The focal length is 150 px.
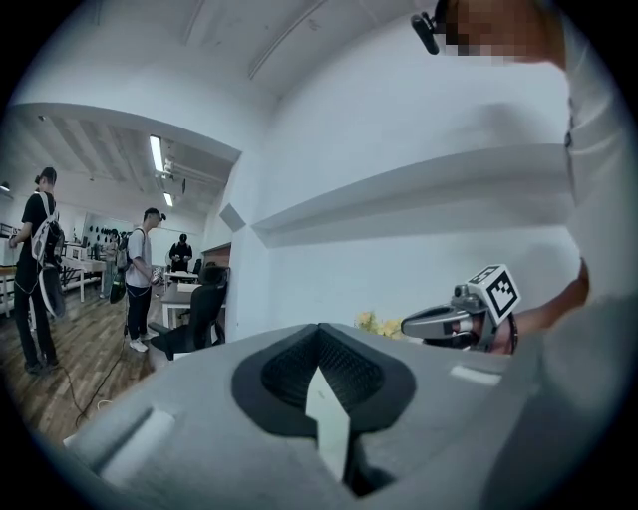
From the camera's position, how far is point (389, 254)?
1.641 ft

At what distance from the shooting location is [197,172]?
218.3cm

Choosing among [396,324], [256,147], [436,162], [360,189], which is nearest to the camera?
[436,162]

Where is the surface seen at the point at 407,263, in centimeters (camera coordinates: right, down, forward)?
(28.9, 3.3, 45.4)

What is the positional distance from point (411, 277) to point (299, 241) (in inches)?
23.84

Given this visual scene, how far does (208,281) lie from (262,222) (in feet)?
2.066

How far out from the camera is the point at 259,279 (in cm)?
105.8

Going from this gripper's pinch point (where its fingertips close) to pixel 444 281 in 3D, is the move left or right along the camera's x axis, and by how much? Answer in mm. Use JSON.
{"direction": "right", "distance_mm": 361}

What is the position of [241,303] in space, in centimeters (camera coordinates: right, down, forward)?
(-54.6, 35.2, 96.4)

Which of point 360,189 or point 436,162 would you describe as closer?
point 436,162

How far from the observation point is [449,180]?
1.149 feet

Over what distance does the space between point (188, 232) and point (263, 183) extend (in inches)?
224.63

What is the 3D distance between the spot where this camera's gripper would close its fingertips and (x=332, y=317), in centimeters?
57.1

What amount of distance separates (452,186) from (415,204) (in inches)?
5.44

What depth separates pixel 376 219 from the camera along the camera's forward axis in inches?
21.68

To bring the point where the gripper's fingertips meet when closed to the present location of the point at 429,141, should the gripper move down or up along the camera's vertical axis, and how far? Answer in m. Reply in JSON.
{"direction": "up", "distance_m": 0.349}

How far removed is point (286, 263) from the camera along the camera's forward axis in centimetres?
91.8

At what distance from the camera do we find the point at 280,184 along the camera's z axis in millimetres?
797

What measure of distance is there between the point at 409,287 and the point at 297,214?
0.620m

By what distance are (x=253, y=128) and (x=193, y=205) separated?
492.9 centimetres

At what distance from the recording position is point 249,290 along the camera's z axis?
1007mm

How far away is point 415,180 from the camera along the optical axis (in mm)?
391

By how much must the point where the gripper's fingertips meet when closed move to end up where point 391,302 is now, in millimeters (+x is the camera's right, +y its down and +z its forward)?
(236, 113, 361)

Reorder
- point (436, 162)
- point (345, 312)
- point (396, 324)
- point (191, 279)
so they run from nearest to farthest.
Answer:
point (436, 162), point (396, 324), point (345, 312), point (191, 279)

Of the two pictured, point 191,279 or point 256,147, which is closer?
point 256,147

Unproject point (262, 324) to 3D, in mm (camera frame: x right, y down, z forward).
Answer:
(-428, 536, 1036)

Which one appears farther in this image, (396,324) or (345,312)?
(345,312)
